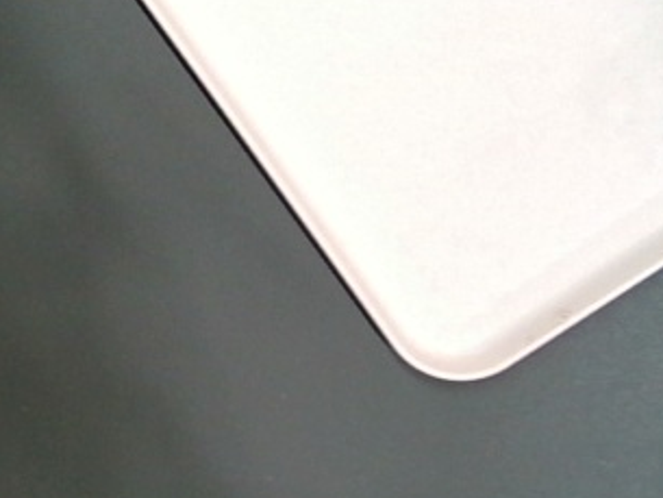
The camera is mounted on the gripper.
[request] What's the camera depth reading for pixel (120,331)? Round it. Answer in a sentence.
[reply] The camera is 38 centimetres from pixel (120,331).
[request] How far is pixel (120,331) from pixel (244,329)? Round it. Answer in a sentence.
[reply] It comes to 6 centimetres.
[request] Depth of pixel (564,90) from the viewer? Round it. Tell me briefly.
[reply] Around 37 centimetres.
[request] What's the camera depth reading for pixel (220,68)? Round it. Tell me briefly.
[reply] Around 36 centimetres.
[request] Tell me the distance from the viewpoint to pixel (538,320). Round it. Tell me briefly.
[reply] 38 centimetres or so.
